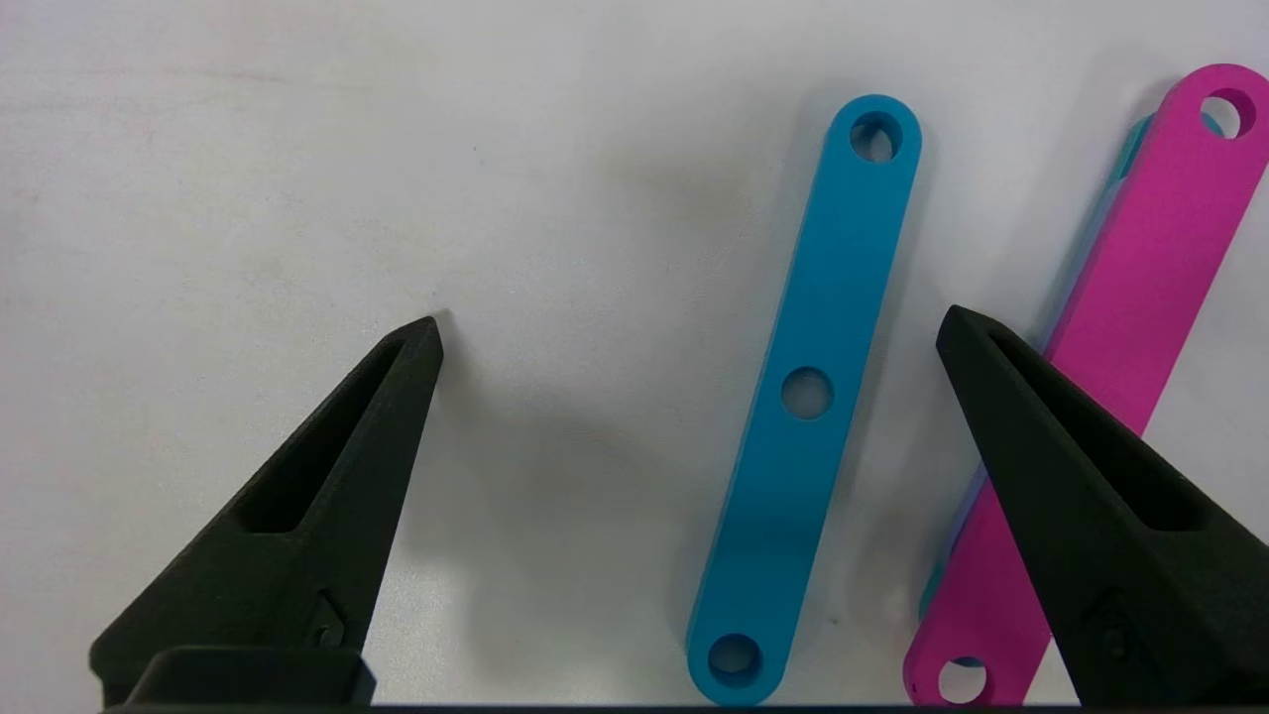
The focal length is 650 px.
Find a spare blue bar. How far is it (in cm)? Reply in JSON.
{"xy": [814, 397], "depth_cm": 12.4}
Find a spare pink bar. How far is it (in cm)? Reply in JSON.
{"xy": [1141, 326], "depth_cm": 11.4}
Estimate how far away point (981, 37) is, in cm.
13.0
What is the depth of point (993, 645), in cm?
11.0
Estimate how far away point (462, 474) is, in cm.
12.7
